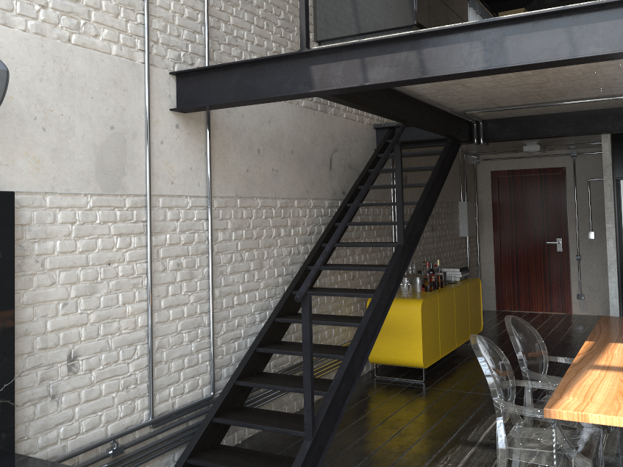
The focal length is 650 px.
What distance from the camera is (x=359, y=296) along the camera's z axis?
4623mm

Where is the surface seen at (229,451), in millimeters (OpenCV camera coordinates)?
(-485, 1277, 3955)

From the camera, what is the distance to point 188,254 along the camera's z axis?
4210mm

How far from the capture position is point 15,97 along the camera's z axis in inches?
121

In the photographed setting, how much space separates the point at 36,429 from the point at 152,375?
0.78m

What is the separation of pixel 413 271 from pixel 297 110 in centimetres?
252

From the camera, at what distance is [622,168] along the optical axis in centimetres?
680

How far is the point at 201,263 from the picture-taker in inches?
170

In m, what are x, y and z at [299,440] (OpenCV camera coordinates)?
(-0.08, 1.45, 4.72)

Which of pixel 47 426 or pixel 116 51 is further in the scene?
pixel 116 51

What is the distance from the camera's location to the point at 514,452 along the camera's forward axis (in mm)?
3176

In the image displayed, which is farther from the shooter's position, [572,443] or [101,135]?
[101,135]

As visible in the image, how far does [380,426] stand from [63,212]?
286 centimetres

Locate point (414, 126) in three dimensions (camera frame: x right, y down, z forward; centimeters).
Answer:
(82, -85, 512)

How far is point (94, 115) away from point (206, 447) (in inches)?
80.7

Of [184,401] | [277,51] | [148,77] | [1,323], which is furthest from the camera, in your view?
[277,51]

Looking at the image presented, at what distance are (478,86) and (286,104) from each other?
1.55 meters

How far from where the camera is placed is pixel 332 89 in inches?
137

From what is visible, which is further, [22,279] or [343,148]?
[343,148]

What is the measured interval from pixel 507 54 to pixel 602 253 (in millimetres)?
7466

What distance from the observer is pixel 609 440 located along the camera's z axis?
4563 millimetres

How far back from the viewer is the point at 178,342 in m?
4.11

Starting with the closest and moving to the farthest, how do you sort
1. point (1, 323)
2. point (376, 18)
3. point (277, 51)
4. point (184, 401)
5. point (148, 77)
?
point (1, 323)
point (376, 18)
point (148, 77)
point (184, 401)
point (277, 51)
